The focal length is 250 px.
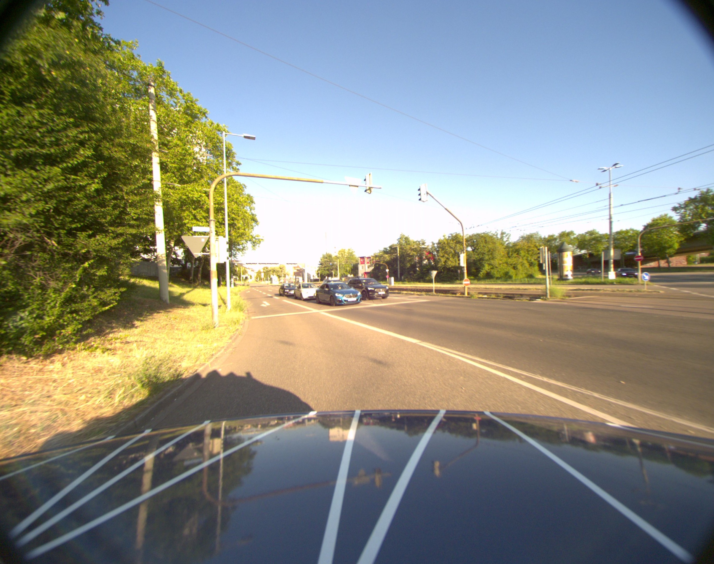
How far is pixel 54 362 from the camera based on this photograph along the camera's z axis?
4.24 metres

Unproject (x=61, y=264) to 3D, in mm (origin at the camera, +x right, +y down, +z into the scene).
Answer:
(-5007, -338, 4223)

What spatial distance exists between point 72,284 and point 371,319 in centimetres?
822

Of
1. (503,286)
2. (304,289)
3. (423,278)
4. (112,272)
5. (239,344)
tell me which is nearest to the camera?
(112,272)

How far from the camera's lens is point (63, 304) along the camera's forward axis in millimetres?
3901

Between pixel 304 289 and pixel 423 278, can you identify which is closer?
pixel 304 289

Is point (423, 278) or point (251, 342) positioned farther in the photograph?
point (423, 278)

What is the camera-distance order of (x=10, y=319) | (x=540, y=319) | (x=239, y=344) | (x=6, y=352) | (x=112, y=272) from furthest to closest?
(x=540, y=319) > (x=239, y=344) > (x=112, y=272) > (x=10, y=319) > (x=6, y=352)

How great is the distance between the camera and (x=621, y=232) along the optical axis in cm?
7480

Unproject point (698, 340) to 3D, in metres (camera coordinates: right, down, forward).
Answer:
(7.72, 1.27, 5.70)

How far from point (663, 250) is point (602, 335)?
8730cm

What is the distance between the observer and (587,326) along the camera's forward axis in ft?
24.8

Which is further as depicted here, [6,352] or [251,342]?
[251,342]

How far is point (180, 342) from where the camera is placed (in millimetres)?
6700

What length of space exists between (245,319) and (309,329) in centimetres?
427

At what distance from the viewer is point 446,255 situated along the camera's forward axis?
185ft

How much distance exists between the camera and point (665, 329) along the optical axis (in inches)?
270

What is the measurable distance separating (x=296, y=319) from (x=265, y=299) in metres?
15.0

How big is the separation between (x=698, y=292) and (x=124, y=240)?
2931cm

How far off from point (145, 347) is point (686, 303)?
20838 mm

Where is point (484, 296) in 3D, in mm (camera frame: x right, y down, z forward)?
(10060, 927, 19983)

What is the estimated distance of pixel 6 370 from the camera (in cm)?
364

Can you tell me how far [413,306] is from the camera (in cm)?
1406
